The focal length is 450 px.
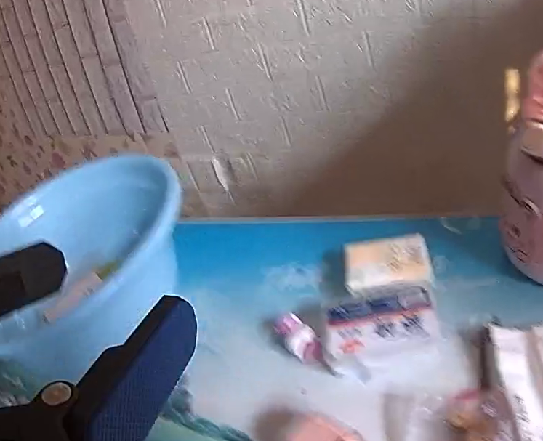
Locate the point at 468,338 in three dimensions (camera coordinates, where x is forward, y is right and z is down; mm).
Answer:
(276, 130, 84)

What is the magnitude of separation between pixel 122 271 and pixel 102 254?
204 millimetres

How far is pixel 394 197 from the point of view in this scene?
879 mm

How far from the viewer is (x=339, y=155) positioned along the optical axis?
864 millimetres

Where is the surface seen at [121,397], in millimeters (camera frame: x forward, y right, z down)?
(83, -32, 36)

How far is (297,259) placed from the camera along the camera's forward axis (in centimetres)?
39.4

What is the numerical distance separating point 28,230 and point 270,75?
53.2 cm

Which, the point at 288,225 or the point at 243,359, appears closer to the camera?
the point at 243,359

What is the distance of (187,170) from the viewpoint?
3.503ft

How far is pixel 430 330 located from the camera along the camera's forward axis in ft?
0.863

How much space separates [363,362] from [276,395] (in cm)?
6.4

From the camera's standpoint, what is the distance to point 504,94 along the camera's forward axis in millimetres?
644

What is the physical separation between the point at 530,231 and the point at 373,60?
0.527m

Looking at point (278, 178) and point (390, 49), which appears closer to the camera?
point (390, 49)

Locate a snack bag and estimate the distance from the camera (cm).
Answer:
(455, 438), 22.5 cm

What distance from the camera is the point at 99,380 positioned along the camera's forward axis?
0.274 feet

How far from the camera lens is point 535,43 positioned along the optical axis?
1.851 ft

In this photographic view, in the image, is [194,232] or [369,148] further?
[369,148]
